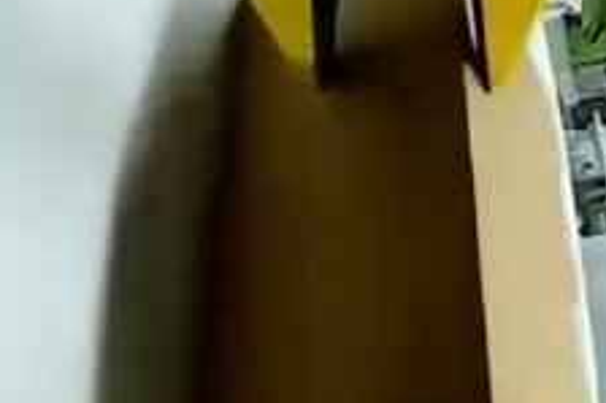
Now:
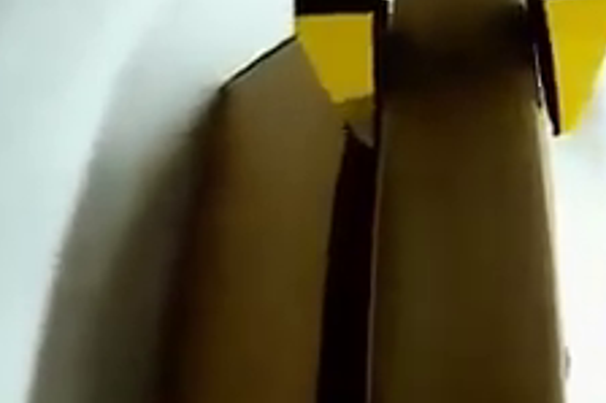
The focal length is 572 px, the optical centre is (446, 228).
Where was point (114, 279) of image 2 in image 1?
[155, 206]
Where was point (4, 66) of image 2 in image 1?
out of view
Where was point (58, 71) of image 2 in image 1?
out of view
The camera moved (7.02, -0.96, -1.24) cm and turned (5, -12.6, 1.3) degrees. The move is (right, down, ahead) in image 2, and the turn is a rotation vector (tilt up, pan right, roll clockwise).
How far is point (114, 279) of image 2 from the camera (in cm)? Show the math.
In image 1: (155, 206)
Lens distortion: too large to triangulate
Depth by eye ≈ 18.4 cm
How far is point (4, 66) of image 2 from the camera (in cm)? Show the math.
In image 1: out of view, so can't triangulate
Depth by eye ≈ 15.5 cm
